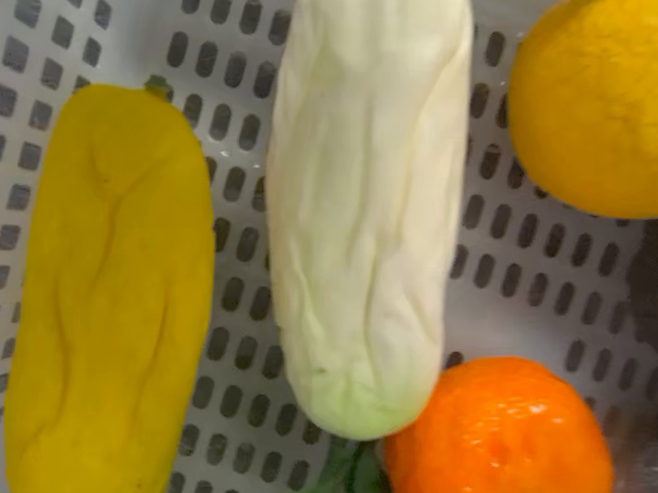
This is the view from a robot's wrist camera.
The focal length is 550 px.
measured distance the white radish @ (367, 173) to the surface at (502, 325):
8.3 centimetres
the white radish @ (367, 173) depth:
13.2 centimetres
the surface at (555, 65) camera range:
14.0 centimetres
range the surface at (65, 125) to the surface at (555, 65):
11.8 centimetres
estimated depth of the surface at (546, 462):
14.6 centimetres
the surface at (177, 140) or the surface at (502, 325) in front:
The surface at (177, 140)
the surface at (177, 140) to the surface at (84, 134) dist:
2.2 centimetres
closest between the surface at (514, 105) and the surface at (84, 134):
The surface at (84, 134)
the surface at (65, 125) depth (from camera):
12.4 centimetres
